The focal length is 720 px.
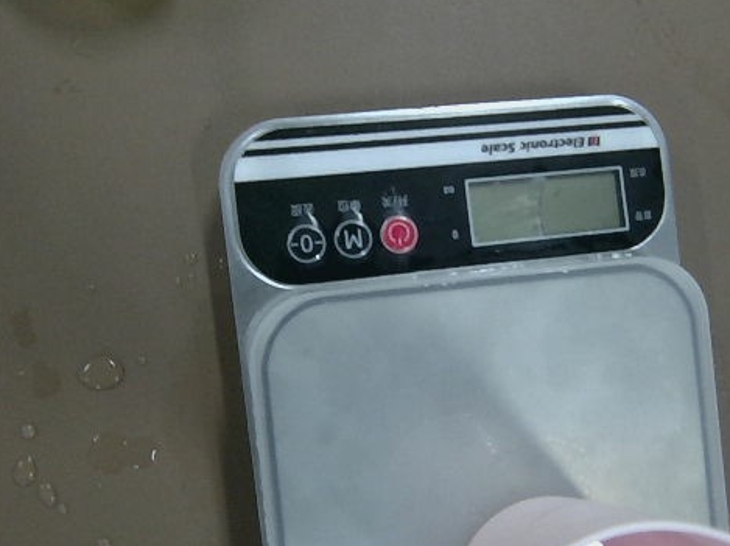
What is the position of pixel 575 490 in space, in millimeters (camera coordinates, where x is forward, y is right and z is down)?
(216, 64, 67)

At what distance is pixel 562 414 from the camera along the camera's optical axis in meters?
0.217

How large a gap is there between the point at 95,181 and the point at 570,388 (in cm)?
16.3

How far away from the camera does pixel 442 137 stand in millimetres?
231

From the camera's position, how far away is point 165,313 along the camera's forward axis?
0.240 m

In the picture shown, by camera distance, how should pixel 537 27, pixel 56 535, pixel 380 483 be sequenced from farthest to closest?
pixel 537 27 > pixel 56 535 > pixel 380 483

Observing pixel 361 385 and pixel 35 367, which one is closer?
pixel 361 385

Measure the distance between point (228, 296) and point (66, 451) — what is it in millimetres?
70

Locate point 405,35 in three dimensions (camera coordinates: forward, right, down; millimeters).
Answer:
(252, 14, -82)

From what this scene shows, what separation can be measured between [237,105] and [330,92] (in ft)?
0.103

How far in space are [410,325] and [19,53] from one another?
0.150 meters

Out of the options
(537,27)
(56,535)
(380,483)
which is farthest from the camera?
(537,27)

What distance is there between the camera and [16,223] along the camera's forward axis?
23.5cm

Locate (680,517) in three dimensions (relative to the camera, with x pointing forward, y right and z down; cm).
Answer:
(22.0, 9.9, 7.7)

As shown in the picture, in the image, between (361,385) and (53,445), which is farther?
(53,445)

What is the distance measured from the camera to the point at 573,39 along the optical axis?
0.850ft

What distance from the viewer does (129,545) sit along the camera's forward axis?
23.6 centimetres

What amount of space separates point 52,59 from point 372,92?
102 mm

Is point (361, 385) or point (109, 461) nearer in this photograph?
point (361, 385)

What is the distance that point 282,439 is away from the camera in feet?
0.681

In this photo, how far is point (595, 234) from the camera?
0.237m

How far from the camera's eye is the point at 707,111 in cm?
26.5

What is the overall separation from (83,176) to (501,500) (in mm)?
166
